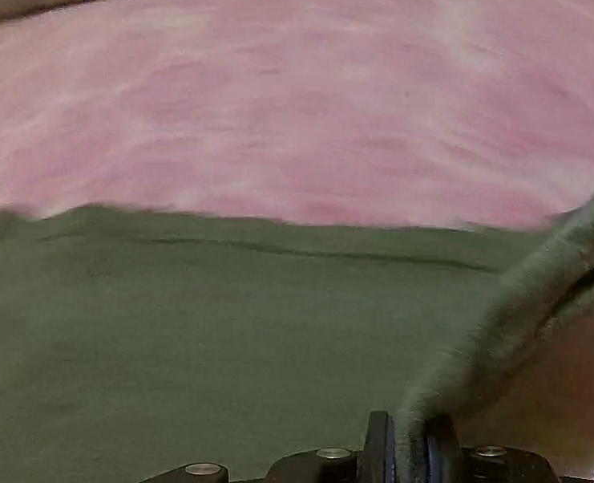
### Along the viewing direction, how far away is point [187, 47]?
It's about 550mm away.

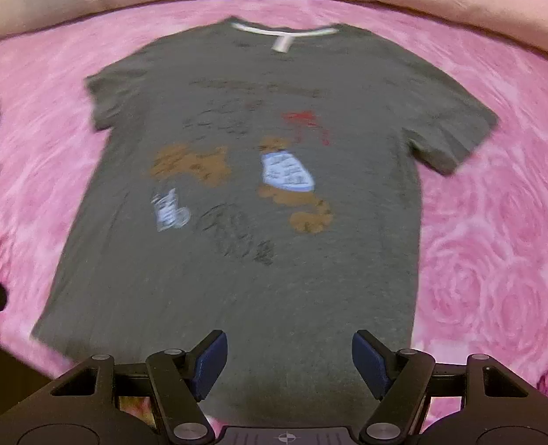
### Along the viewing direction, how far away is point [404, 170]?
It's about 361mm away.

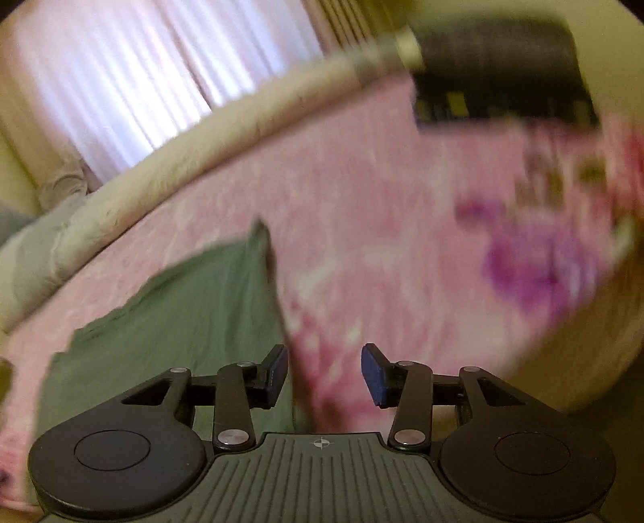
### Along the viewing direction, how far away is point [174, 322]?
It's about 299mm away.

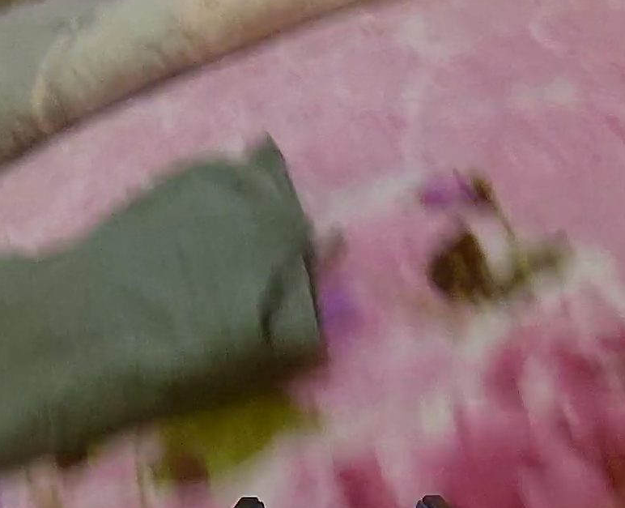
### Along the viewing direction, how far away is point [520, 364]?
It's about 202mm away.

